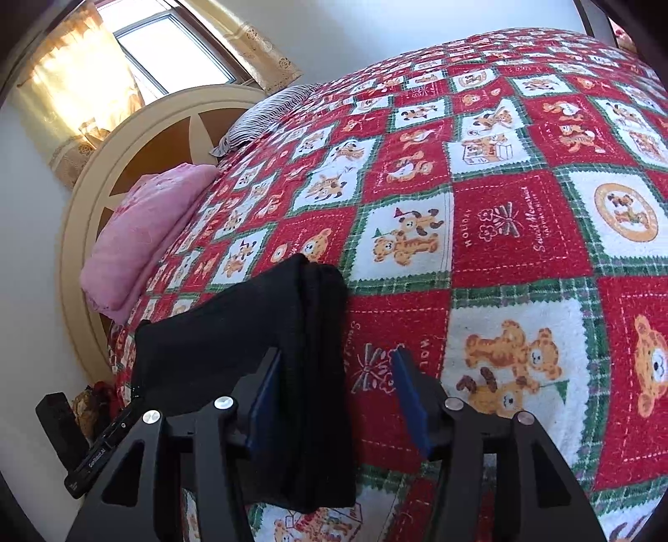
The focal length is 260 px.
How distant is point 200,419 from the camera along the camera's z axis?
0.063m

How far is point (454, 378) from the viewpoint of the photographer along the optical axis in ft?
0.339

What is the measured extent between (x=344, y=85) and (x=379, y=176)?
0.783m

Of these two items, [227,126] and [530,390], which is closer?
[530,390]

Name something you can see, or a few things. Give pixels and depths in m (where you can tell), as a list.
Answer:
- pants (234, 333)
- cream headboard (125, 166)
- curtained window (167, 50)
- striped pillow (267, 116): 0.930 m

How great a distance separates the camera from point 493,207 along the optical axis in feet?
0.461

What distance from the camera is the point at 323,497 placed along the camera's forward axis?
8.9 cm

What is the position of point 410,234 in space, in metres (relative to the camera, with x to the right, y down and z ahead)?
(0.051, -0.036, 0.169)

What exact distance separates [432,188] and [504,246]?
0.274 ft

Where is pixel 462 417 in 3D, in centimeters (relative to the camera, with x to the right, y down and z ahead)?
(3.8, 4.0, 6.4)

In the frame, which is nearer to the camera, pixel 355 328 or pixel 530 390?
pixel 530 390

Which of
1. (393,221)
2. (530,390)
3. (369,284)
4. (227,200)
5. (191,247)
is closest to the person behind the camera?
(530,390)

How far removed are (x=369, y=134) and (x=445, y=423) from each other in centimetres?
34.8

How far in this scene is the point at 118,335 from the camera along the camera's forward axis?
1.718 ft

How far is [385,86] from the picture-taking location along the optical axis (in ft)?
1.439

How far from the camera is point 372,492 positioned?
9.0 centimetres

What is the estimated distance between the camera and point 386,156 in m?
0.248

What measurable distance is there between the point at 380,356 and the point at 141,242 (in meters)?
0.702
